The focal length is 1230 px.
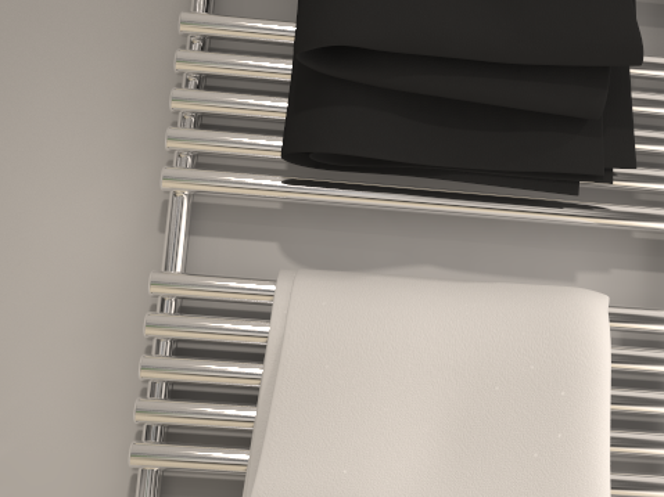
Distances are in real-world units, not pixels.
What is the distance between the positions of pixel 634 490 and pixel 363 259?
0.99 ft

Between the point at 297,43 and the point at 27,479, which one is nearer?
the point at 297,43

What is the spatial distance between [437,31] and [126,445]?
0.43 m

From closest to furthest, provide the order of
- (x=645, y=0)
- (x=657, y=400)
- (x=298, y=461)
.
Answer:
1. (x=298, y=461)
2. (x=657, y=400)
3. (x=645, y=0)

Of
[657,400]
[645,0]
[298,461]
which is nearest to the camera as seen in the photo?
[298,461]

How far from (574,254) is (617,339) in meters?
0.08

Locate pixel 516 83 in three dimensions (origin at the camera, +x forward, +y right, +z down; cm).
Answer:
(99, 15, -13)

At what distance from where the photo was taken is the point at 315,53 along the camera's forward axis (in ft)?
3.24

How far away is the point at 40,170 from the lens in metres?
1.09

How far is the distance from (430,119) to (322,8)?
0.13 metres

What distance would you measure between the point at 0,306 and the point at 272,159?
0.85ft

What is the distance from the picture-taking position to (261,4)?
1115 millimetres

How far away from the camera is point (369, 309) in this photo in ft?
3.29

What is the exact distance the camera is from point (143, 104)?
3.61ft

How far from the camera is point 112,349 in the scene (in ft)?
3.51

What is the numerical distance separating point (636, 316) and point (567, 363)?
10 cm

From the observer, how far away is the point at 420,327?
100cm

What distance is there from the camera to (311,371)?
983mm

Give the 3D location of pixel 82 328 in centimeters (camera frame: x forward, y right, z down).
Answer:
(107, -21, 7)

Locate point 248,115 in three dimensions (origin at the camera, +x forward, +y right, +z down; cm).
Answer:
(106, -7, -11)

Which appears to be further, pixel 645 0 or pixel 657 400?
pixel 645 0

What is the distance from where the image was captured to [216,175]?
3.44 feet

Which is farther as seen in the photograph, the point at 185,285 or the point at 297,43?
the point at 185,285
